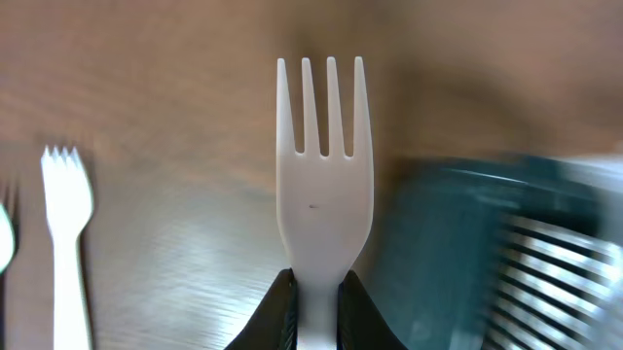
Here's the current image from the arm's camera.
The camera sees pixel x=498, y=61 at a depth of 0.23 m.
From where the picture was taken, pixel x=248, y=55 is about 0.21 m away.
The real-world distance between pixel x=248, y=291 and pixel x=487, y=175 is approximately 0.20 m.
